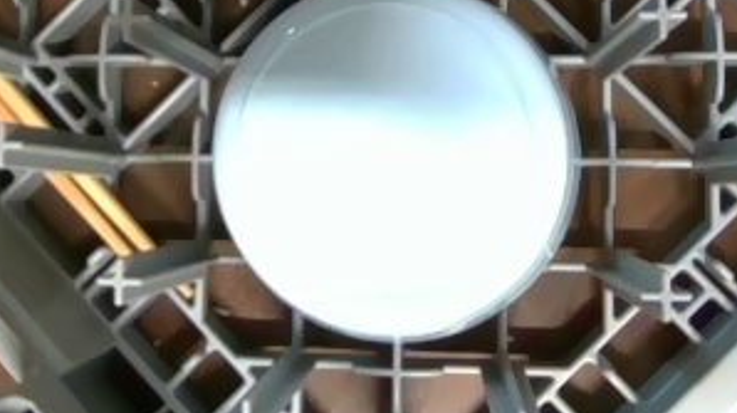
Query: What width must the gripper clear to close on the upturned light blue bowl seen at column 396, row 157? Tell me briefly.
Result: About 10.1 centimetres across.
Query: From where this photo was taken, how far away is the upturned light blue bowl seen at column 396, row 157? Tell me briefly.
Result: 21.9 centimetres, roughly.
